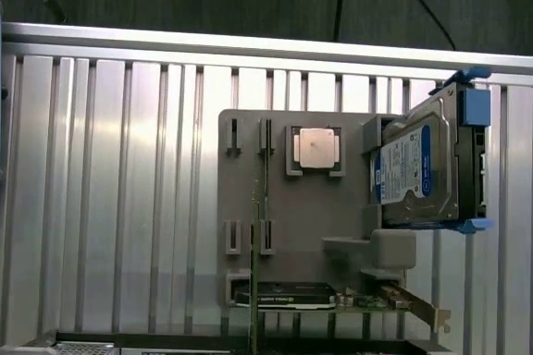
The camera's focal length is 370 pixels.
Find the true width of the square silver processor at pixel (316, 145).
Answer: About 4.9 cm, judging by the image.
